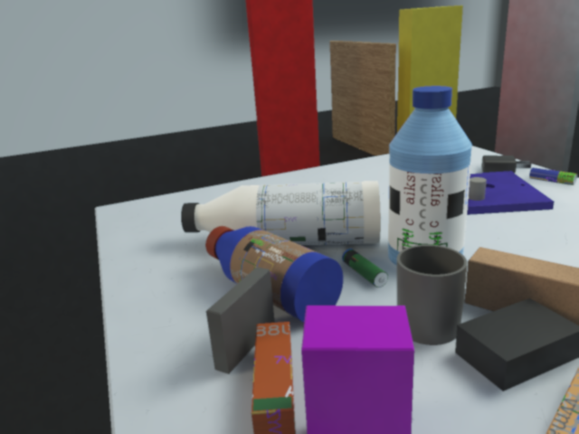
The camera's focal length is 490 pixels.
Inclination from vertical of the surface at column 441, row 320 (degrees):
2
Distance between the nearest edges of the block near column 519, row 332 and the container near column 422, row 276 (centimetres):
0.9
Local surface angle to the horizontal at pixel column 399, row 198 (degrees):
90
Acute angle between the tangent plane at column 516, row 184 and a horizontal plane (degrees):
0
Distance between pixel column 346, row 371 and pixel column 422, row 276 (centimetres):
11.7
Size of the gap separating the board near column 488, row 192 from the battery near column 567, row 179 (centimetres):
1.8
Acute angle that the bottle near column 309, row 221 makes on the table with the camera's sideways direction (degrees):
5
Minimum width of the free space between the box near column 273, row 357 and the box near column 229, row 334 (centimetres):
0.5
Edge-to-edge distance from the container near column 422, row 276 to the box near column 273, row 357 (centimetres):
7.6
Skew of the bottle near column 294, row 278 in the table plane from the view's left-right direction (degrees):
48
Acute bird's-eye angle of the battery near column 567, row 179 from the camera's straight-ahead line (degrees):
45
